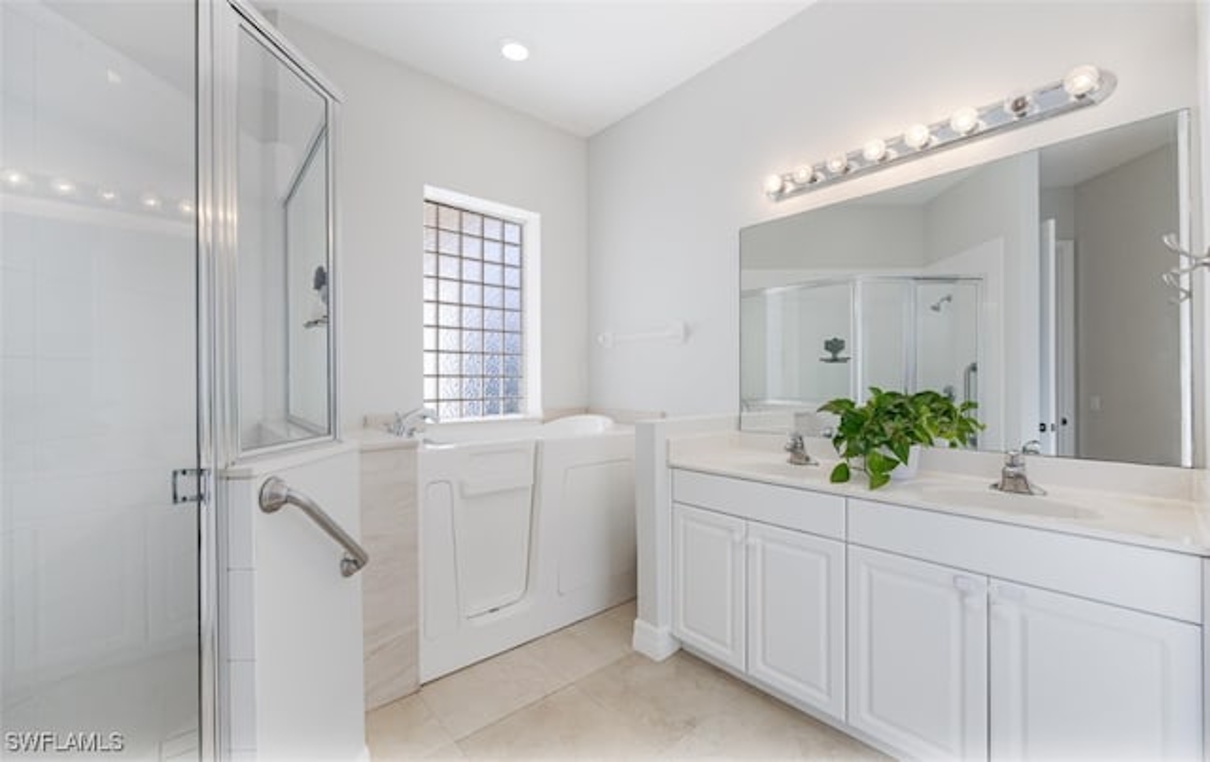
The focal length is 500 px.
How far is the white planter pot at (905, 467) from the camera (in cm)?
161.3
